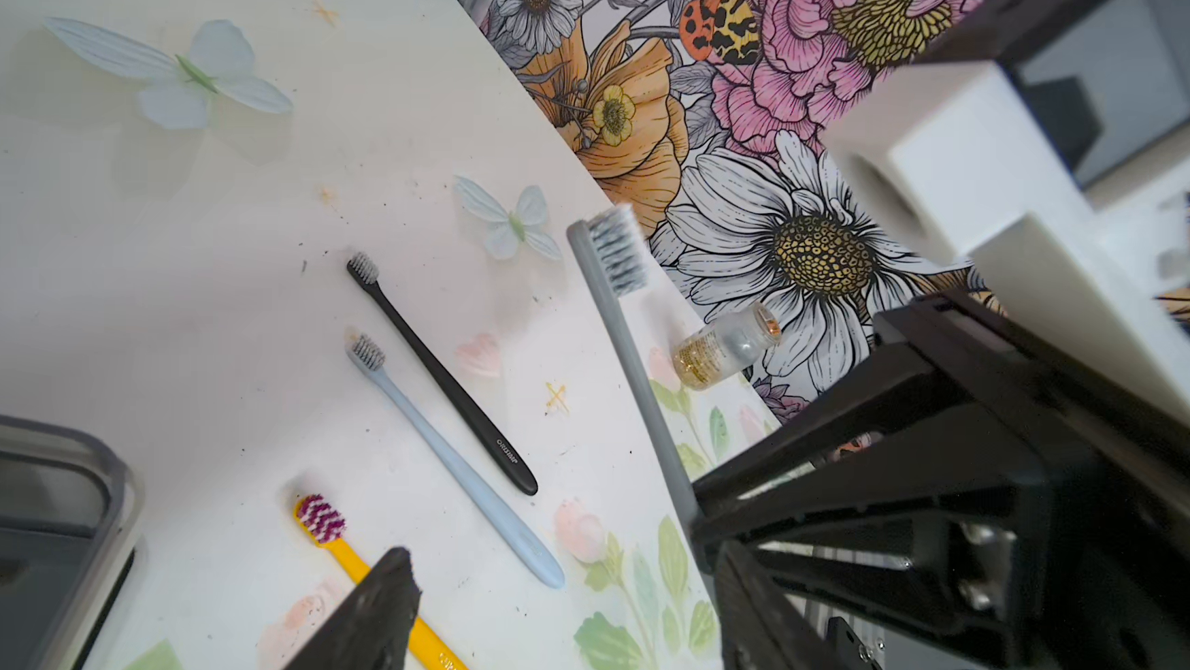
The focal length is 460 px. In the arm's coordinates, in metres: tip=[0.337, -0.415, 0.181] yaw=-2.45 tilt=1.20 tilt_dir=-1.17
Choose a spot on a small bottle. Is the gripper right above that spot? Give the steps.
Small bottle: pixel (735, 340)
Spot straight below the gripper: (341, 630)
Offset right in the picture ≈ 0.269 m
Offset up in the picture ≈ 0.217 m
Picture right, in the arm's axes = (cos(yaw), sin(yaw)) = (cos(-2.45), sin(-2.45)) = (-0.770, -0.638)
Picture up, in the arm's axes = (-sin(yaw), cos(yaw)) = (0.638, -0.770)
Move = offset right · picture right + offset up · picture up = 0.269 · (-0.770, -0.638) + 0.217 · (0.638, -0.770) = (-0.069, -0.339) m
Goal = tip + move = (0.337, -0.415) + (-0.069, -0.339) = (0.268, -0.754) m
Distance to move = √((-0.069)² + (-0.339)²) = 0.346 m
Lined up (within 0.02 m)? 0.346 ≥ 0.02, so no
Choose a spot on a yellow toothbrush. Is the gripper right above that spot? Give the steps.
Yellow toothbrush: pixel (318, 516)
Spot straight below the gripper: (341, 630)
Offset right in the picture ≈ -0.025 m
Offset up in the picture ≈ 0.040 m
Picture right, in the arm's axes = (cos(yaw), sin(yaw)) = (cos(-2.45), sin(-2.45)) = (-0.770, -0.638)
Picture up, in the arm's axes = (-sin(yaw), cos(yaw)) = (0.638, -0.770)
Move = offset right · picture right + offset up · picture up = -0.025 · (-0.770, -0.638) + 0.040 · (0.638, -0.770) = (0.045, -0.015) m
Goal = tip + move = (0.337, -0.415) + (0.045, -0.015) = (0.382, -0.430) m
Distance to move = √(0.045² + (-0.015)²) = 0.047 m
Lined up (within 0.02 m)? 0.047 ≥ 0.02, so no
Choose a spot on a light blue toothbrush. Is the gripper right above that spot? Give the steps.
Light blue toothbrush: pixel (362, 351)
Spot straight below the gripper: (341, 630)
Offset right in the picture ≈ -0.026 m, ignoring height (the point only appears right of the landing spot because of the viewpoint)
Offset up in the picture ≈ 0.129 m
Picture right, in the arm's axes = (cos(yaw), sin(yaw)) = (cos(-2.45), sin(-2.45)) = (-0.770, -0.638)
Picture up, in the arm's axes = (-sin(yaw), cos(yaw)) = (0.638, -0.770)
Move = offset right · picture right + offset up · picture up = -0.026 · (-0.770, -0.638) + 0.129 · (0.638, -0.770) = (0.102, -0.083) m
Goal = tip + move = (0.337, -0.415) + (0.102, -0.083) = (0.439, -0.498) m
Distance to move = √(0.102² + (-0.083)²) = 0.132 m
Lined up (within 0.02 m)? 0.132 ≥ 0.02, so no
